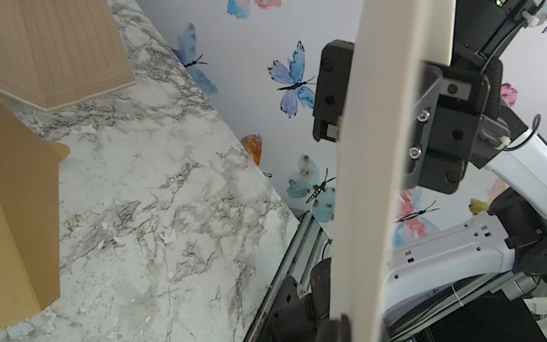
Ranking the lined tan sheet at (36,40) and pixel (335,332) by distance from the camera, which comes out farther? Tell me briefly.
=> Looks like the lined tan sheet at (36,40).
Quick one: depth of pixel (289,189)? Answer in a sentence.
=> The camera is 886 mm from pixel (289,189).
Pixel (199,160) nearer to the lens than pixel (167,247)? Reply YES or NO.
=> NO.
